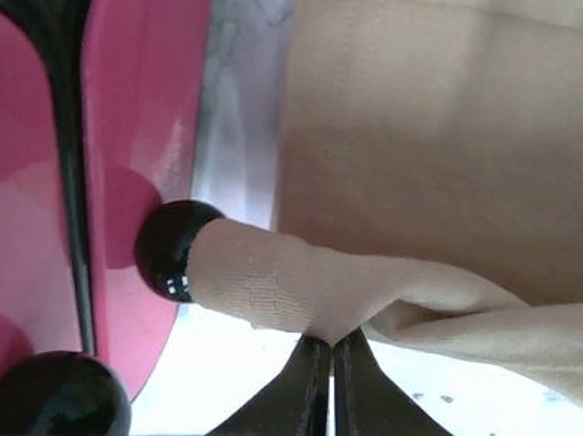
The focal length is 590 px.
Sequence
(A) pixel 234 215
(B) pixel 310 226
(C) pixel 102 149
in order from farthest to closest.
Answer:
1. (A) pixel 234 215
2. (B) pixel 310 226
3. (C) pixel 102 149

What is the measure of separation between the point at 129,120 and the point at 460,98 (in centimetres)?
8.1

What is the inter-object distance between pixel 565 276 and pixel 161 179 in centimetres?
12.0

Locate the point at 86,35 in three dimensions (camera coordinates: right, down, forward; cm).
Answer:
(-3.7, -3.3, 11.1)

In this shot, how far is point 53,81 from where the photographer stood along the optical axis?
10.8 cm

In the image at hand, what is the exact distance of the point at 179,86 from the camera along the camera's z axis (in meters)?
0.157

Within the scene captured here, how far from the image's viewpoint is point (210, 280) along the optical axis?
6.01 inches

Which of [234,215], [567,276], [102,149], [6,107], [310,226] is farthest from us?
[234,215]

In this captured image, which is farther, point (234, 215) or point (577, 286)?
point (234, 215)

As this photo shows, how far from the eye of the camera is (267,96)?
6.91 inches

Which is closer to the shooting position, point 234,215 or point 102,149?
point 102,149

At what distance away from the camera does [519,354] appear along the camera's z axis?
0.144 metres

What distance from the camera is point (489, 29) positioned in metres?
0.137

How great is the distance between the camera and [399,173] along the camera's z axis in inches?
6.60

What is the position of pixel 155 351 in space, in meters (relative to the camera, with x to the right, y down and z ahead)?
(-0.054, 0.053, 0.236)

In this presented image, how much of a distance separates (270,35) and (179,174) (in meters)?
0.049

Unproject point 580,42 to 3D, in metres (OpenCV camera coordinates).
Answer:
(0.066, -0.040, 0.131)

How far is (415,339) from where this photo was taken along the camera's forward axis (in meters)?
0.146

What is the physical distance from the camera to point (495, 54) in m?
0.140

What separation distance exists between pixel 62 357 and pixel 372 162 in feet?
0.312

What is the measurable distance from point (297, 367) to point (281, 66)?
91 millimetres

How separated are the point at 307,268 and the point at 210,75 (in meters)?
0.070

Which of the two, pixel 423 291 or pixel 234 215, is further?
pixel 234 215
